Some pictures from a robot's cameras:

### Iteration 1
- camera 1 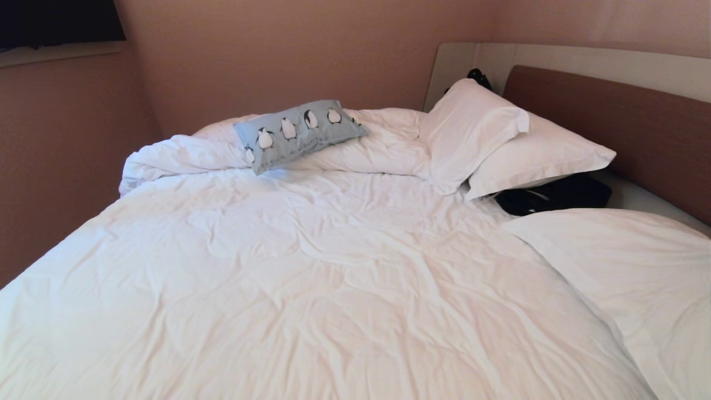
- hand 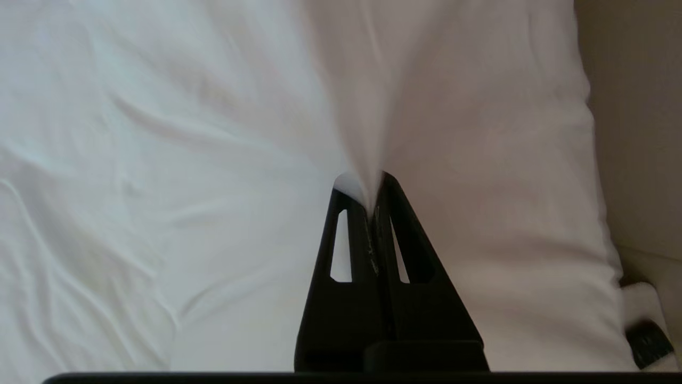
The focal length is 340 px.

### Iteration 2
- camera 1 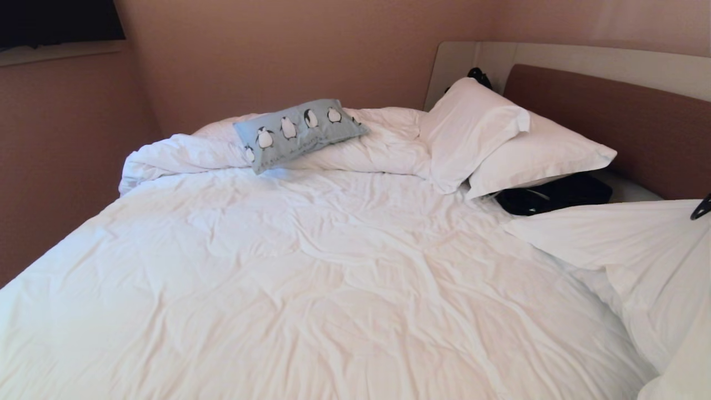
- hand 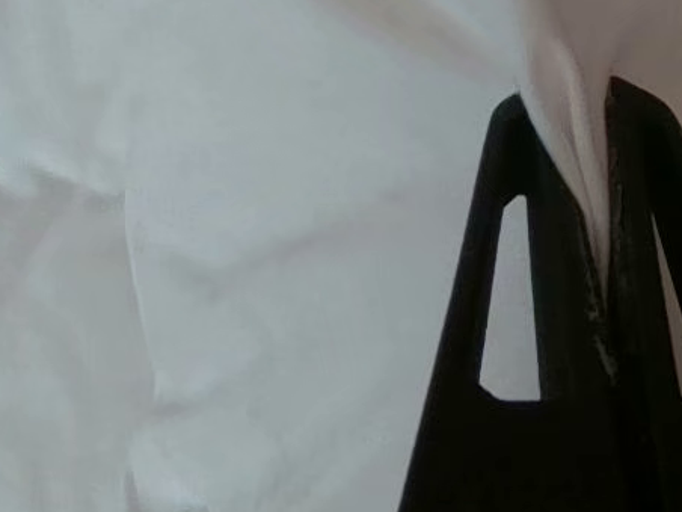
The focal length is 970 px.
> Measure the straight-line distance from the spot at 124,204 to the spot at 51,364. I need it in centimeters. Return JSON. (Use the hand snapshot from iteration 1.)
{"estimate_cm": 18.4}
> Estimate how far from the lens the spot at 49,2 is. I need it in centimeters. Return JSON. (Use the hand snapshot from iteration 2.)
{"estimate_cm": 49.8}
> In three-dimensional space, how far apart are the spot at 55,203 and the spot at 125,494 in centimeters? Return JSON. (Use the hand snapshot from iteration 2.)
{"estimate_cm": 13.6}
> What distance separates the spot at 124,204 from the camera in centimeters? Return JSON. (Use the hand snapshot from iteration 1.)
{"estimate_cm": 35.5}
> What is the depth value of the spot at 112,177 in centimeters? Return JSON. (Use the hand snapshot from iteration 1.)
{"estimate_cm": 35.4}
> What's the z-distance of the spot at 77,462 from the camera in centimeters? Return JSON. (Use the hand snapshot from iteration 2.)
{"estimate_cm": 44.9}
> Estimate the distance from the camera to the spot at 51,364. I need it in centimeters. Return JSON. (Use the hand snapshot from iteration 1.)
{"estimate_cm": 35.7}
